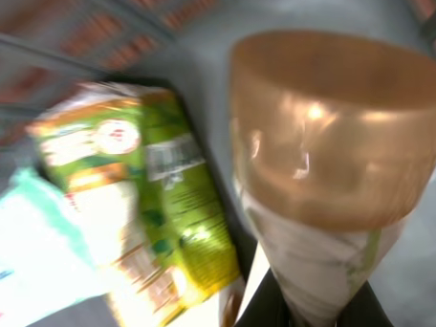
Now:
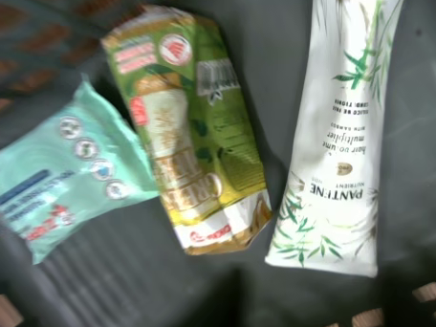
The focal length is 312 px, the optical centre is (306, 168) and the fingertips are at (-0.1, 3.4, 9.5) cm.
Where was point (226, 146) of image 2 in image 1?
[188, 234]
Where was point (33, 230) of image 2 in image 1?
out of view
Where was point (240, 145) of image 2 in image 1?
[206, 231]
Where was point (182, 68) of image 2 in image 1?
[126, 156]
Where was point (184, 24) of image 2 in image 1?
[124, 107]
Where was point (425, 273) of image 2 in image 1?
out of view
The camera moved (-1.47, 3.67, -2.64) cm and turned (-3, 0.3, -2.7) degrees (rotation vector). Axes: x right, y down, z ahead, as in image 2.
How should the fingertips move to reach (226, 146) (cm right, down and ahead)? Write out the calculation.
In image 1: (188, 234)
Lens distortion: small
Without the rotation = (188, 234) rotated by (3, -0.3, 2.7) degrees = (185, 212)
Parallax in y = 212 - 146 = 66 px
Pixels from centre = 212 - 168 = 44 px
Depth = (focal length × move down - pixels from centre × move ahead) / parallax = (312 × 3.67 - 44 × (-2.64)) / 66 = (1145.04 - (-116.16)) / 66 = 1261.2 / 66 = 19.1 cm
Right of the camera = (x - centre x) × depth / focal length = (226 - 306) × 19.1 / 312 = -4.9 cm
Down from the camera = (y - centre y) × depth / focal length = (146 - 168) × 19.1 / 312 = -1.3 cm
Offset = (right, down, depth) - fingertips = (-4.9, -1.3, 19.1) - (-0.1, 3.4, 9.5) = (-4.8, -4.7, 9.6) cm
Between the fingers? no
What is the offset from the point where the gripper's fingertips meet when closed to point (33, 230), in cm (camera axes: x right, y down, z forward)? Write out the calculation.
In image 1: out of view, so can't triangulate
Depth ≈ 20.3 cm
Right of the camera ≈ -18.0 cm
Down from the camera ≈ 4.1 cm
Offset = (right, down, depth) - fingertips = (-18.0, 4.1, 20.3) - (-0.1, 3.4, 9.5) = (-17.9, 0.7, 10.8) cm
Between the fingers? no
